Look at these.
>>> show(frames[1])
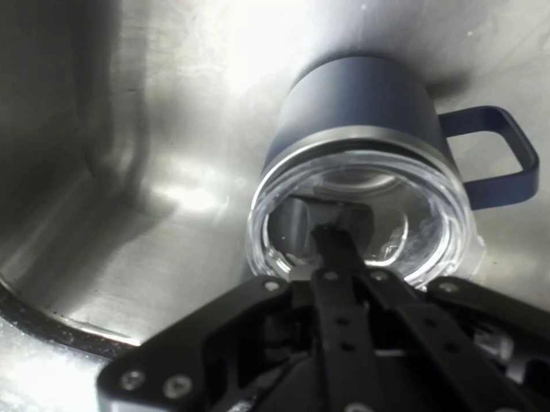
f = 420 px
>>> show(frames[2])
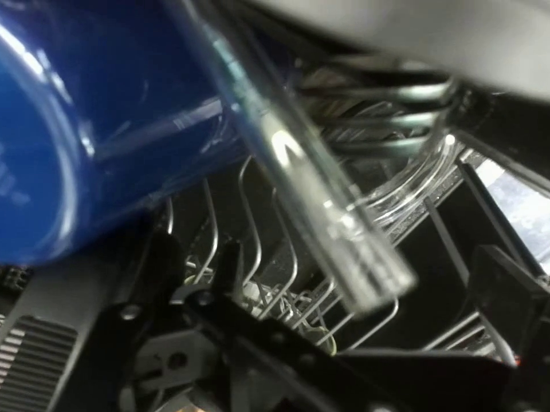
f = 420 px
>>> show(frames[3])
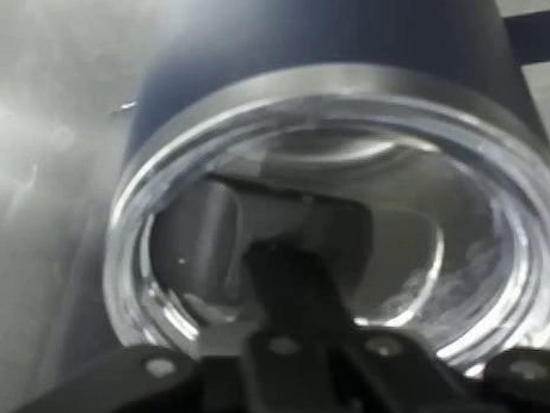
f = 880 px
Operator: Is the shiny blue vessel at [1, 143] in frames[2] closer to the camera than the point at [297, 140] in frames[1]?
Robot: Yes.
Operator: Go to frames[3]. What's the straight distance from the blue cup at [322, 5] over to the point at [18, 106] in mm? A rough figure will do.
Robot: 124 mm.
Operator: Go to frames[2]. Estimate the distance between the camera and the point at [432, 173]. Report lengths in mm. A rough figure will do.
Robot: 234 mm.
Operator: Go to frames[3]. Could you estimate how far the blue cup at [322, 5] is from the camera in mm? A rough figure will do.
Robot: 175 mm.
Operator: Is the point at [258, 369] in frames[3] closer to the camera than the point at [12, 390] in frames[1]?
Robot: Yes.
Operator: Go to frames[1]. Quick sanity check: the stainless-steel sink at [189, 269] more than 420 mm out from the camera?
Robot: No.
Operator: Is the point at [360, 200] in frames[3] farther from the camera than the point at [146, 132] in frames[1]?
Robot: No.
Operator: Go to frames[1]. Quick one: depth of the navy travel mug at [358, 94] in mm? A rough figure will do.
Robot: 187 mm.
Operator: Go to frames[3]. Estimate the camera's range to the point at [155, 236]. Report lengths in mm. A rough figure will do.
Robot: 175 mm.
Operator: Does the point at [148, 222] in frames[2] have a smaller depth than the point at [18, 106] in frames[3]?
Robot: Yes.
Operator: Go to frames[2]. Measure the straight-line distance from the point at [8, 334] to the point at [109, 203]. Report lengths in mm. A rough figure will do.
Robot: 51 mm.
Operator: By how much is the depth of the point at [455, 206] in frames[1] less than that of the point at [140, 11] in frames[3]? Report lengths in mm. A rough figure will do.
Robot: 87 mm.
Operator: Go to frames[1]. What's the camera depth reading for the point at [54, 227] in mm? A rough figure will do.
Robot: 222 mm.
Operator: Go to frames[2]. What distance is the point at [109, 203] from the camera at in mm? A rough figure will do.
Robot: 90 mm.
